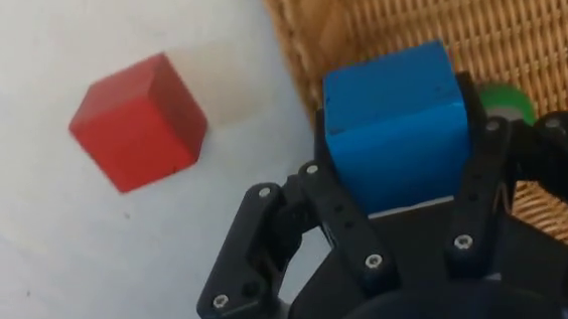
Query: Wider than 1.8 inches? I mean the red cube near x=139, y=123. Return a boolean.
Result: true
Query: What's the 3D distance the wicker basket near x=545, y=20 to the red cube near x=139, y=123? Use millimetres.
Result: approx. 223 millimetres
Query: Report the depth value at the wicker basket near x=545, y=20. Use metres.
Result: approx. 0.333 metres
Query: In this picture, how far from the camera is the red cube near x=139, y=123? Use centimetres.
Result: approx. 31.8 centimetres
